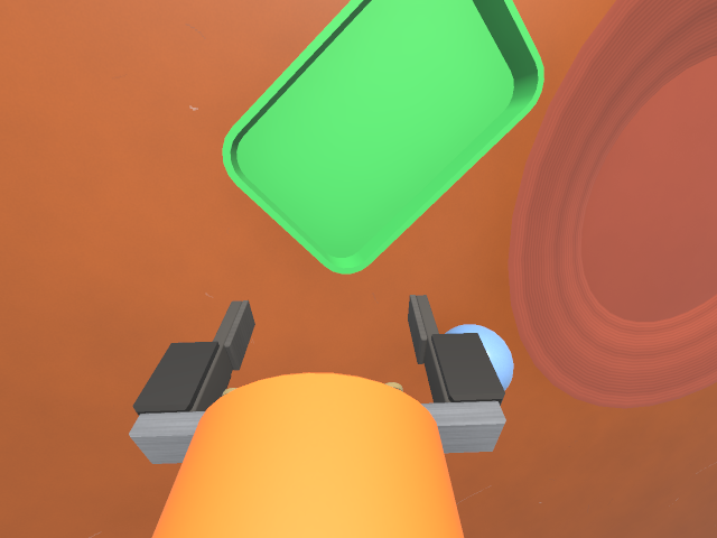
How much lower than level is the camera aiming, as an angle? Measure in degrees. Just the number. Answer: 67
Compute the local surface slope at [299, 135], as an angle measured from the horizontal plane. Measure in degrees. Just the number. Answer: 0
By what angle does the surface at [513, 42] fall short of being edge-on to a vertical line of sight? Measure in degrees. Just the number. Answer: 0
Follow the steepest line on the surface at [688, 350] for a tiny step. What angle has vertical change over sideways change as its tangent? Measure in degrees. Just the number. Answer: 16
